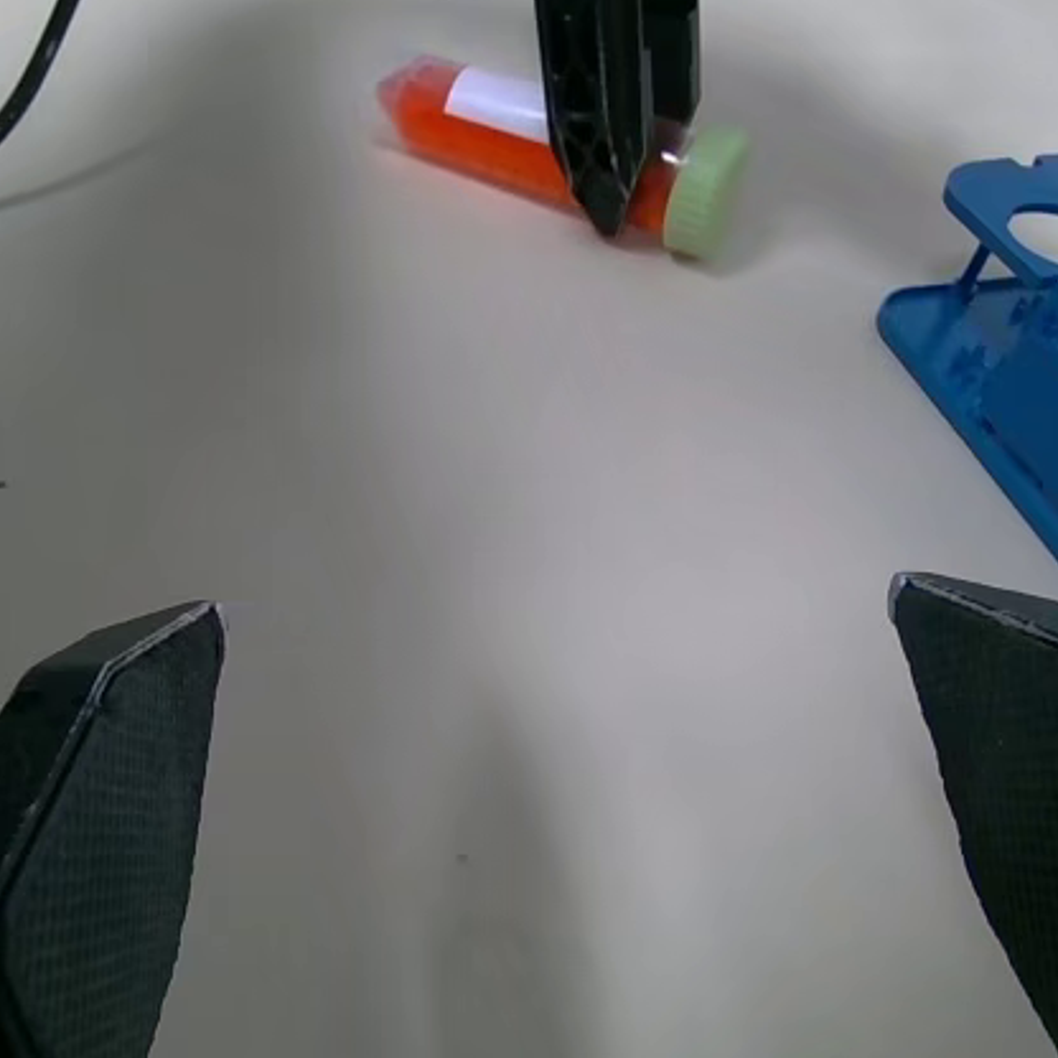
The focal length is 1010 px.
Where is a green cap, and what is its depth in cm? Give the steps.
Location: (708, 181)
Endpoints: (685, 256), (722, 129)
Size in the image = √((722 − 685)² + (256 − 129)²) = 132 px
Actual size ≈ 3.5 cm
Distance from the camera = focal length × actual size ÷ size in the image = 1010 × 3.5 ÷ 132 = 26.8 cm
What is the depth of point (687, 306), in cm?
26.5
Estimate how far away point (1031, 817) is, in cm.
7.7
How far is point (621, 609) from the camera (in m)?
0.20
